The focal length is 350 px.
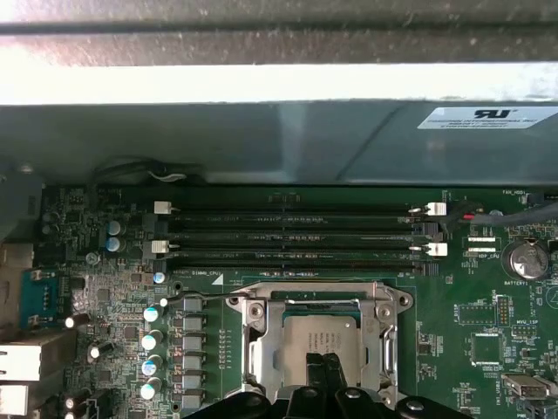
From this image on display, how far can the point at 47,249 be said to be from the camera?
0.18m

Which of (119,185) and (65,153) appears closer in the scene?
(65,153)

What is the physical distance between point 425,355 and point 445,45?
184mm

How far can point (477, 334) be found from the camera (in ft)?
0.62

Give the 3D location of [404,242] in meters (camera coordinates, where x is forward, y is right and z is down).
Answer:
(0.191, 0.069, 0.016)

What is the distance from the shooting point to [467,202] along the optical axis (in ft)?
0.58

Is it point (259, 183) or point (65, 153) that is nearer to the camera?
point (65, 153)

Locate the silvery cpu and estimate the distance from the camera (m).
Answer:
(301, 335), 0.183 m

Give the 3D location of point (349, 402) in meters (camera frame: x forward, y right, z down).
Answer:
(0.104, 0.021, 0.058)

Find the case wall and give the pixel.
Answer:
(262, 148)

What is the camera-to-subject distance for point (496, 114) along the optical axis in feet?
0.28

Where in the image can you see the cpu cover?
[255, 350]

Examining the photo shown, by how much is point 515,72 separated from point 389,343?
0.17m

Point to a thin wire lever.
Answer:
(214, 295)

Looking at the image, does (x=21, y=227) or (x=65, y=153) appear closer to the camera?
(x=65, y=153)

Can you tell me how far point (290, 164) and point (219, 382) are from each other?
0.13 metres

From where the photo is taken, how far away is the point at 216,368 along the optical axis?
0.19 m

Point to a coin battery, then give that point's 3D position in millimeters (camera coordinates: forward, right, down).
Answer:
(527,258), at (185, 134, 25)

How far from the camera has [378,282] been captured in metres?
0.19

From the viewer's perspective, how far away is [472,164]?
14.6cm

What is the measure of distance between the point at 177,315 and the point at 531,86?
18.8 cm

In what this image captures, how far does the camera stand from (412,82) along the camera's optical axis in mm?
48
